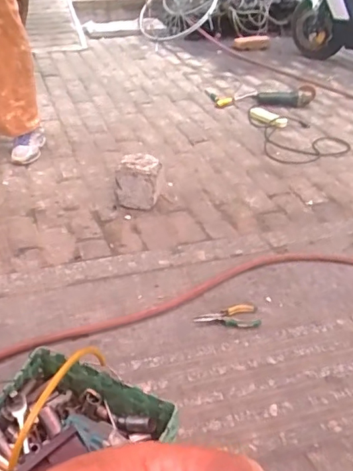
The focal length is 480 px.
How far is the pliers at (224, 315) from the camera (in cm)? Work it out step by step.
Opposite edges: (193, 320), (260, 320)
True span across the line of sight: about 16.4 cm
Span in pixels = 260 - 193 = 67 px
Depth = focal length * true span / span in pixels = 480 * 16.4 / 67 = 117.5 cm
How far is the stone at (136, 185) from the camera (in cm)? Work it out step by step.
Opposite edges: (139, 153), (139, 210)
True span across the line of sight: about 19.4 cm
Span in pixels = 210 - 153 = 57 px
Depth = focal length * true span / span in pixels = 480 * 19.4 / 57 = 163.4 cm
